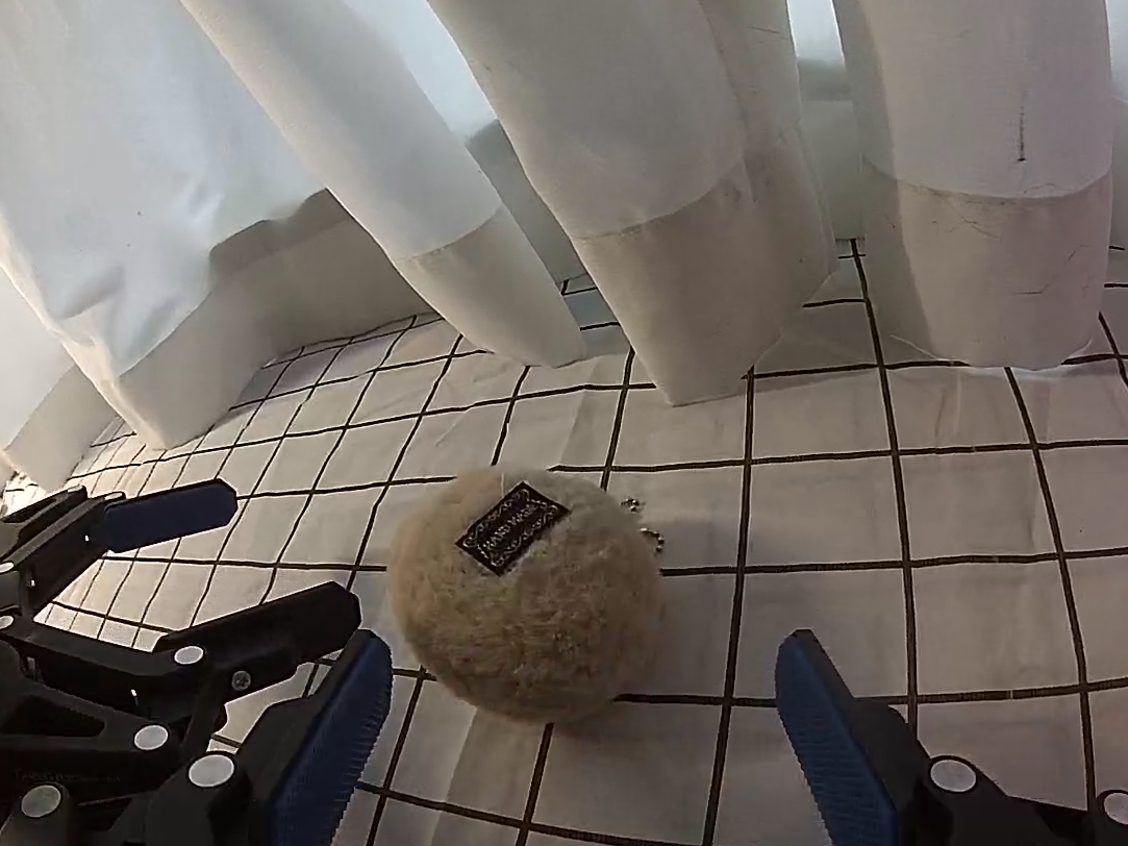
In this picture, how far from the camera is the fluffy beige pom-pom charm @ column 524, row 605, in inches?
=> 5.6 in
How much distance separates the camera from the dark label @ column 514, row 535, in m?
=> 0.154 m
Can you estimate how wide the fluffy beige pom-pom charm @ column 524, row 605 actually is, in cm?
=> 7.1 cm
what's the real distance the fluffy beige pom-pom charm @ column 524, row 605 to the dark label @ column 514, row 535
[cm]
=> 2.0 cm
